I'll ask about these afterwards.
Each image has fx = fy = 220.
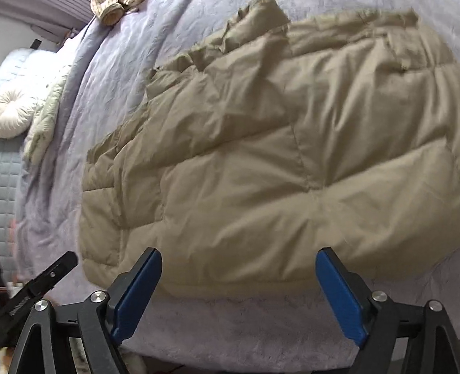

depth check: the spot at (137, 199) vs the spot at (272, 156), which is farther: The spot at (137, 199) is further away.
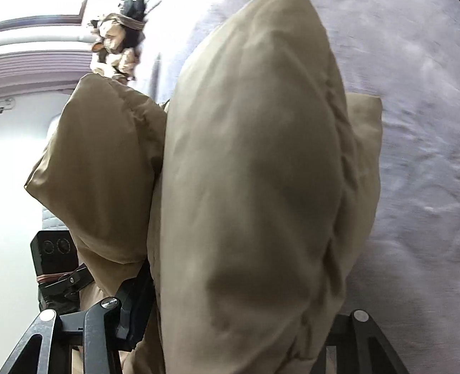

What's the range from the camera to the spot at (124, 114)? Looks like 8.5 cm.
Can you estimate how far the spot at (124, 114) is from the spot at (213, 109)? Best guess: 4.6 cm.
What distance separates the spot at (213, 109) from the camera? Approximately 6.5 cm.
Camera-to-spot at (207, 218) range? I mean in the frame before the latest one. 18.4 cm, roughly.
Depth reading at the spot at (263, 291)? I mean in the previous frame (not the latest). Estimated at 17.0 cm.
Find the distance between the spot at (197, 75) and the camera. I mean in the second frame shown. Depth: 7.4 cm.
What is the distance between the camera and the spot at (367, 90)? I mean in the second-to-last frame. Close to 13.2 cm.
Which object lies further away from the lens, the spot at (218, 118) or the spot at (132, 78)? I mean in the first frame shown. The spot at (132, 78), I'd say.
